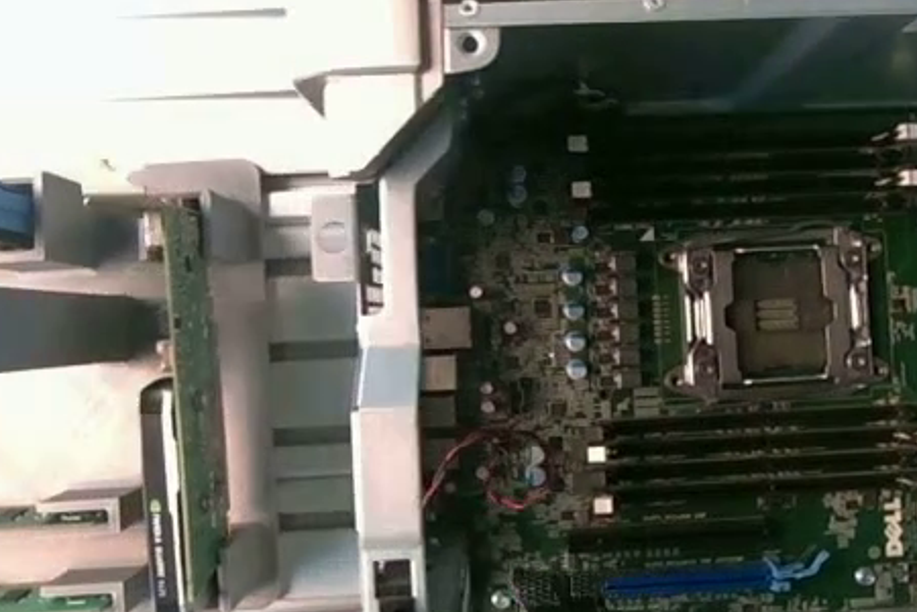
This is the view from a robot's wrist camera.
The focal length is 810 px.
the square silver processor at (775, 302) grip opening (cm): 8.4
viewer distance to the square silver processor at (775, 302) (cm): 36.2
